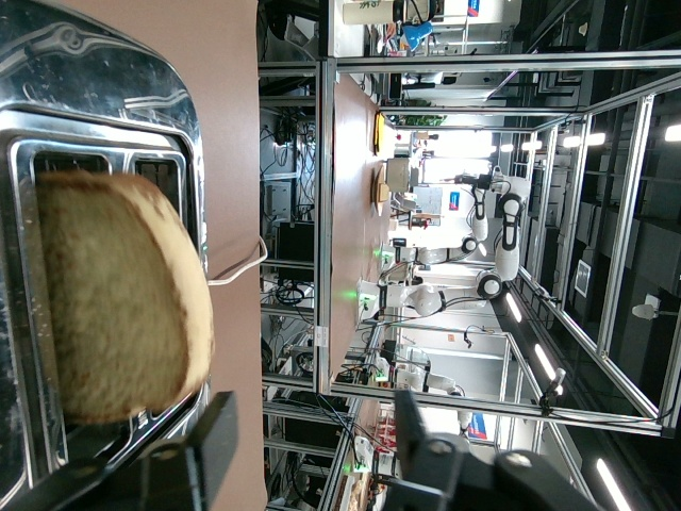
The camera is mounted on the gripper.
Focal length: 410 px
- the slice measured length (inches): 3.7
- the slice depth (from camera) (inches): 6.0
